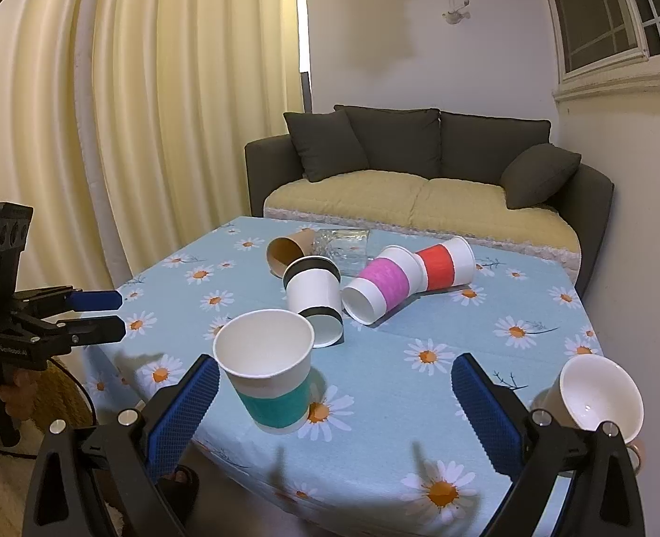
Tell me whether the brown cup at [286, 250] is closer to the camera than the spot at [361, 383]. Answer: nope
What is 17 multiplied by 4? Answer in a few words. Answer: Sixty-eight (68)
Please tell me the depth of the pink-banded cup at [380, 286] as seen from the camera. Answer: 32.6 cm
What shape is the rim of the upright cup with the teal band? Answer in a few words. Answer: Round, like a circle
Work out whether the red-banded cup at [444, 262] or the spot at [260, 146] is the more distant one. Answer: the spot at [260, 146]
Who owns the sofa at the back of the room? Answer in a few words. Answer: Can't tell from the photo
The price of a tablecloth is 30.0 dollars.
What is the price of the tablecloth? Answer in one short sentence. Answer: The tablecloth costs 30.0 dollars.
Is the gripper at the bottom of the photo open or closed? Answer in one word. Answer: Open
What is the distance between the camera and the black-banded white cup at [313, 295]? Answer: 30.7 cm
